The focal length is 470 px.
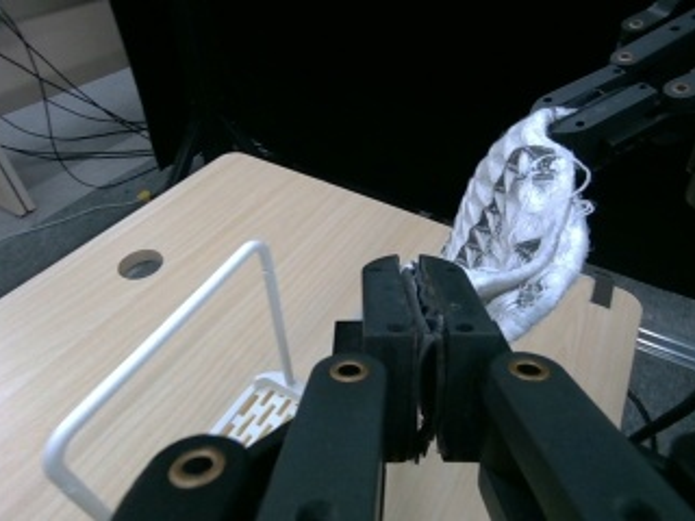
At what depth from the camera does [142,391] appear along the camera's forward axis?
1.415 ft

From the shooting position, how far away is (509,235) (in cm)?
13.9

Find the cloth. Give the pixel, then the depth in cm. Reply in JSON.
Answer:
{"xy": [526, 229], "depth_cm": 13.4}

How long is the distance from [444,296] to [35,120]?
6.886 feet

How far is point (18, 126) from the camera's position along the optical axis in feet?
5.716

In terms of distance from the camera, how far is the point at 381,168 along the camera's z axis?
55.48 inches

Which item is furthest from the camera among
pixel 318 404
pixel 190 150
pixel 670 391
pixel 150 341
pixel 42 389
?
pixel 190 150

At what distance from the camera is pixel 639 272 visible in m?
1.238

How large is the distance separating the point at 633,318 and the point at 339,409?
1.725 feet

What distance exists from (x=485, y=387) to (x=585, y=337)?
0.460 meters

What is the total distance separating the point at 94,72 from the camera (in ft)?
5.164

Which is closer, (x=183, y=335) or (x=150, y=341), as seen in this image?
(x=150, y=341)

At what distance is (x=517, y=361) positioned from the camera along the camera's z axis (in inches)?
2.79

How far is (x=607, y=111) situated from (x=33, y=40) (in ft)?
5.613

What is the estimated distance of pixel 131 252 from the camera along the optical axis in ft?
1.851

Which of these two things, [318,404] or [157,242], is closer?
[318,404]

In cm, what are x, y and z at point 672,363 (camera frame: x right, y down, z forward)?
(84.6, 26.9, 117.6)

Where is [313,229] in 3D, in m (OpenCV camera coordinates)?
(-0.041, -0.039, 0.595)
